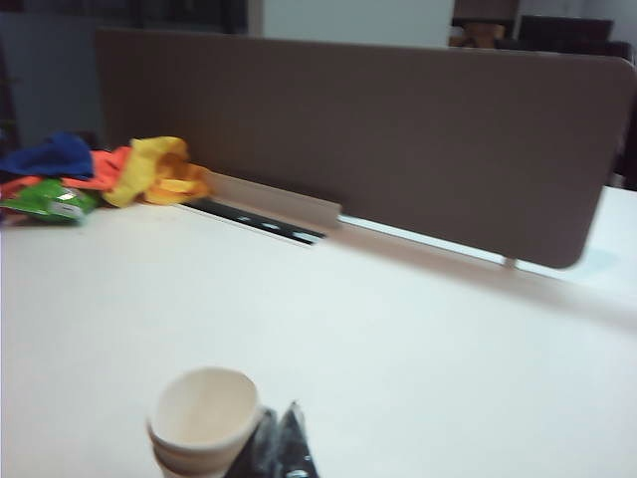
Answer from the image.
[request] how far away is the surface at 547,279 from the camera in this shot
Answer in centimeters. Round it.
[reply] About 75 centimeters.
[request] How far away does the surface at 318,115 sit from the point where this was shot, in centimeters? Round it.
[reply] Maybe 87 centimeters.
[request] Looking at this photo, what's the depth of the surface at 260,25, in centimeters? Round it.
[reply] It's about 219 centimeters away.
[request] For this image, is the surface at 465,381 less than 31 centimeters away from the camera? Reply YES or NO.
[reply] NO
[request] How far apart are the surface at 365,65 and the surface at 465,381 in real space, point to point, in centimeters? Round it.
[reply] It's about 55 centimeters.
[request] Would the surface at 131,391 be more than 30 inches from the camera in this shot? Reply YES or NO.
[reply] NO
